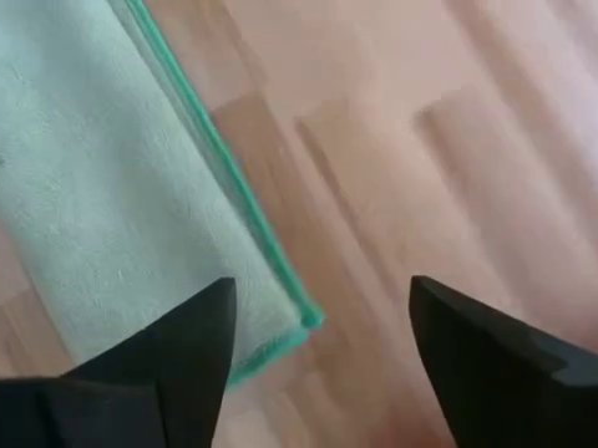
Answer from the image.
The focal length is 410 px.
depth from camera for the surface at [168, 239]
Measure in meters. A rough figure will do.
0.17 m
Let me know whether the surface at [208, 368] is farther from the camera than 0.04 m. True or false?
True
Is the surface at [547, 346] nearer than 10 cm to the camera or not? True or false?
True
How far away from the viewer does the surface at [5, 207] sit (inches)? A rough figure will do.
7 in
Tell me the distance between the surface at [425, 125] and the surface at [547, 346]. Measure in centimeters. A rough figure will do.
13 cm
